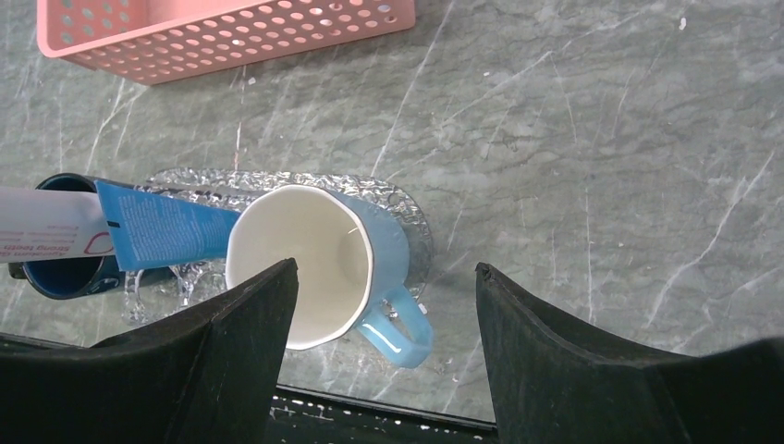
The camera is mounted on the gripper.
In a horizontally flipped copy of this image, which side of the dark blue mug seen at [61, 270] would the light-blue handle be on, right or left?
left

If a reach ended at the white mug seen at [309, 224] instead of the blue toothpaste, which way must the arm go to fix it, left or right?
left

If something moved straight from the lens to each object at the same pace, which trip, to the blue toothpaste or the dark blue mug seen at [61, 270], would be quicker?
the blue toothpaste

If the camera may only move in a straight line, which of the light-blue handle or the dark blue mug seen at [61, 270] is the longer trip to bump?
the dark blue mug

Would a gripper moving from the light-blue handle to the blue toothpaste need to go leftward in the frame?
yes

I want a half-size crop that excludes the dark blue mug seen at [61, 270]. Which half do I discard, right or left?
left

